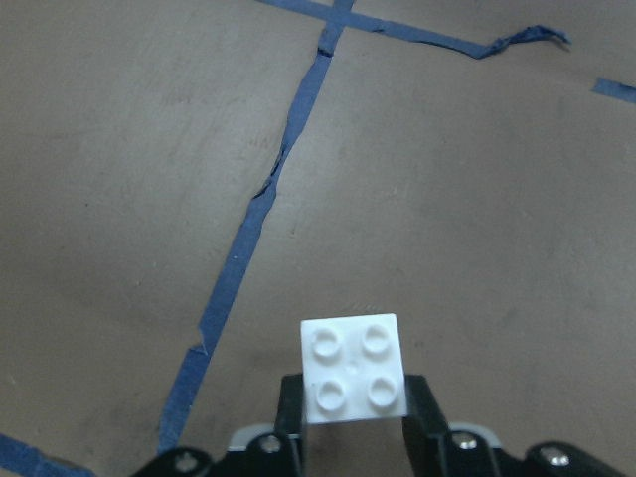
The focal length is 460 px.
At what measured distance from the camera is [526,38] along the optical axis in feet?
0.787

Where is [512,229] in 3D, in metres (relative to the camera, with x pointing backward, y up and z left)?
(-0.204, 0.004, -0.085)

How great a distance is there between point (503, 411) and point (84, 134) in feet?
0.718

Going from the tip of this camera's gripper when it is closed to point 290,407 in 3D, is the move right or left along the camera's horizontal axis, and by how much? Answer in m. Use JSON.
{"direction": "left", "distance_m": 0.020}

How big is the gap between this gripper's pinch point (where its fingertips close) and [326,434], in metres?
0.023

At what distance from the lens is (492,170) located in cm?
21.4

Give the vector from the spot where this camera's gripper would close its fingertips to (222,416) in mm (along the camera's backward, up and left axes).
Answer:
(-16, -10, 49)

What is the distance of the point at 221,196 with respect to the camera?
0.207 metres

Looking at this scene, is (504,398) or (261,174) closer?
(504,398)

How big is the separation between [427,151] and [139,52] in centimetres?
15.3

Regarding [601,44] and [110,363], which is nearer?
[110,363]

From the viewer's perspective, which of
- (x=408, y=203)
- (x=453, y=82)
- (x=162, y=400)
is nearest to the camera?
(x=162, y=400)

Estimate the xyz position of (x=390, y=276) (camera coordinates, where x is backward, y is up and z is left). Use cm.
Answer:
(-19.6, -1.6, -3.0)

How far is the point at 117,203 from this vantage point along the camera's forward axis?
0.674 feet

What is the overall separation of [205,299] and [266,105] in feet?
0.322

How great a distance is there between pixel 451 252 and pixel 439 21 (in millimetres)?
129

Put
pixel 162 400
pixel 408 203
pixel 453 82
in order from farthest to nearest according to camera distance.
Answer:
1. pixel 453 82
2. pixel 408 203
3. pixel 162 400

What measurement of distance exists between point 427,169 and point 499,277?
5.8cm

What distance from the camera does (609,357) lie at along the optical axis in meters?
0.186

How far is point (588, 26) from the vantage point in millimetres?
245

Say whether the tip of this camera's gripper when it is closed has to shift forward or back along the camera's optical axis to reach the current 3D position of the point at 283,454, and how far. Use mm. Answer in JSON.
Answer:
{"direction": "back", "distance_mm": 51}

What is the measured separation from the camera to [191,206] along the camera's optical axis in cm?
20.6

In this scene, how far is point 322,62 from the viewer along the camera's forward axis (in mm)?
234

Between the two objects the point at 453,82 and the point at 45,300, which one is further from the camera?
the point at 453,82

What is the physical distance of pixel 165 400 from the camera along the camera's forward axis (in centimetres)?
17.7

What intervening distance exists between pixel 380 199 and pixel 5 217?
16.6 cm

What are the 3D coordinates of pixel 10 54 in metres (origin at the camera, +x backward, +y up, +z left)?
(-0.233, 0.094, 0.158)
